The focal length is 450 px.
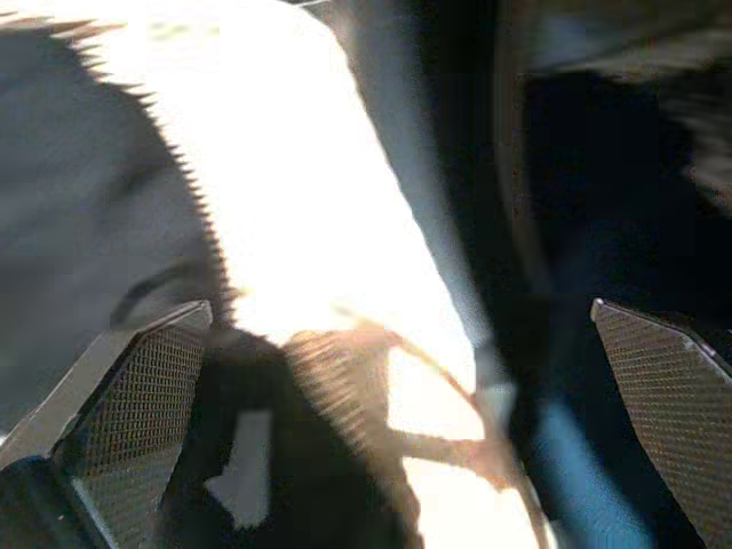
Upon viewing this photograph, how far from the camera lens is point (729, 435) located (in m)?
0.067

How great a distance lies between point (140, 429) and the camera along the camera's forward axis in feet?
0.247

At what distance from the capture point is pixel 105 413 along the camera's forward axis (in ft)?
0.219

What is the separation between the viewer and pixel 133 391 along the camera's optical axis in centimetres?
7.4

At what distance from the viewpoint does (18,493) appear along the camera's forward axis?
0.055 metres

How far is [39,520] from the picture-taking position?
57mm

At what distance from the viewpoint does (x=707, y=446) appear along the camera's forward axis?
0.231 feet

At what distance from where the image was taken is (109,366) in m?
0.071

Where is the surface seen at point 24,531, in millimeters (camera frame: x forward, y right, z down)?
(57, -43, 33)

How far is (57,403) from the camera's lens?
6.4 centimetres

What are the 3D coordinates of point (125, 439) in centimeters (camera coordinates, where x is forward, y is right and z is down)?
(7.1, -3.8, 2.7)
